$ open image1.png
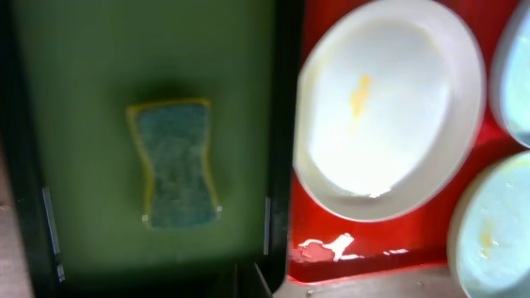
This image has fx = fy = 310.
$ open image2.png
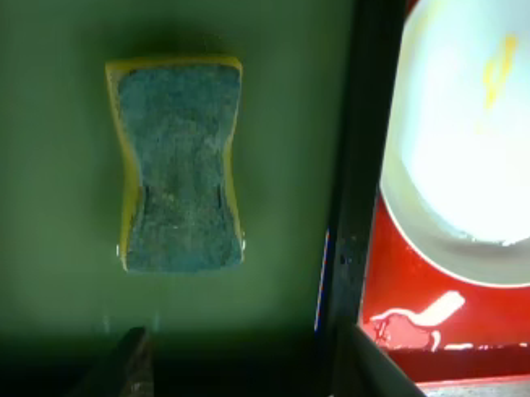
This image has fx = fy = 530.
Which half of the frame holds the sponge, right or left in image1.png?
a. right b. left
b
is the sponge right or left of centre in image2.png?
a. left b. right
a
